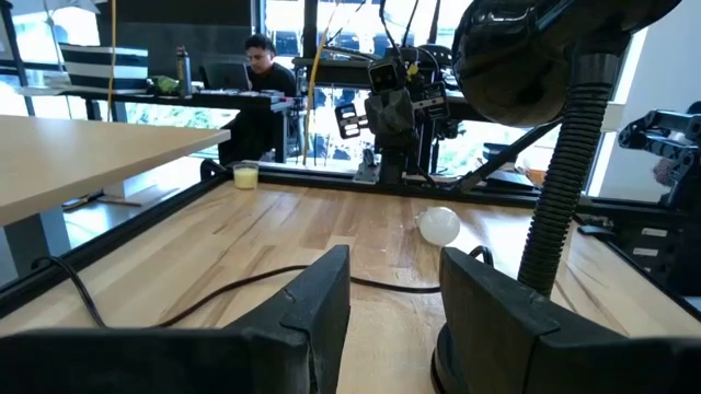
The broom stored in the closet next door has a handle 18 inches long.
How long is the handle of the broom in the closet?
18 inches
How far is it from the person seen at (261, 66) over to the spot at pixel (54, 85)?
1.264 m
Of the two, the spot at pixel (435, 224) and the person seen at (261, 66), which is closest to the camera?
the spot at pixel (435, 224)
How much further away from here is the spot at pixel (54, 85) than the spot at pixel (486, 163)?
1.435 m
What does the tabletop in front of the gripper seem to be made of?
Light-coloured wood
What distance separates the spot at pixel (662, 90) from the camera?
2.363 m
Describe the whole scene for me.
A robot's black gripper fingers reach over a worktop where a black lamp, a white bulb and a small pale yellow item sit, with a dark cable running across. More robot equipment stands at the far side and on the right. Behind it, someone sits at a desk with a laptop in front of bright windows.
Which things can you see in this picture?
There is a black lamp with a flexible neck, a white light bulb, a small pale yellow candle-like item, a black cable, robot arms, desks, a laptop, a bottle and a seated person.
